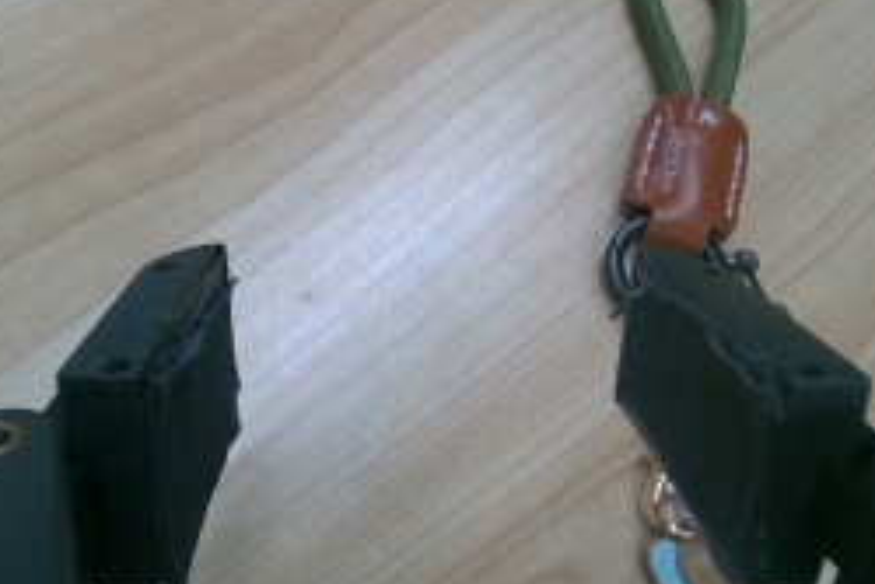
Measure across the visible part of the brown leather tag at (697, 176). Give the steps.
Real size ≈ 2.5 cm
Endpoints: (631, 160), (739, 187)
Size in the image = √((739 − 631)² + (187 − 160)²) = 111 px
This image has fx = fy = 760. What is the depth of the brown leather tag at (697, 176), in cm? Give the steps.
Distance = focal length × real size / size in the image = 760 × 2.5 / 111 = 17.1 cm
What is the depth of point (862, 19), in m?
0.219
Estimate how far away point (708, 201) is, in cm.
17.0
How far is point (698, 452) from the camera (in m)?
0.091
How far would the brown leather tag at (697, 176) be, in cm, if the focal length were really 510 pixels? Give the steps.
Distance = focal length × real size / size in the image = 510 × 2.5 / 111 = 11.5 cm
